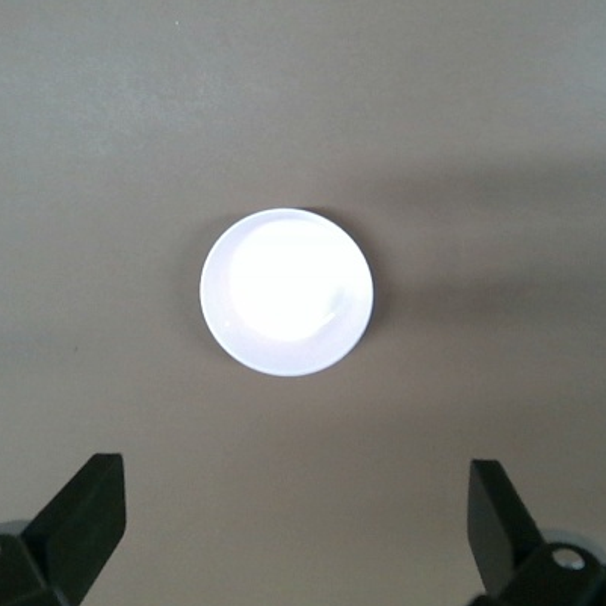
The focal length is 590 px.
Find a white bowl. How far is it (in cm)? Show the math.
Location: (287, 283)
Edges: (225, 231), (346, 352)
Apparent size = √((346 - 225)² + (352 - 231)²) = 171 px
Real size ≈ 12.3 cm
Depth = focal length × real size / apparent size = 590 × 12.3 / 171 = 42.4 cm
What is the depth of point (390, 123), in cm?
42.1
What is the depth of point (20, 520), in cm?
48.9
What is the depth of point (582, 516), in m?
0.490
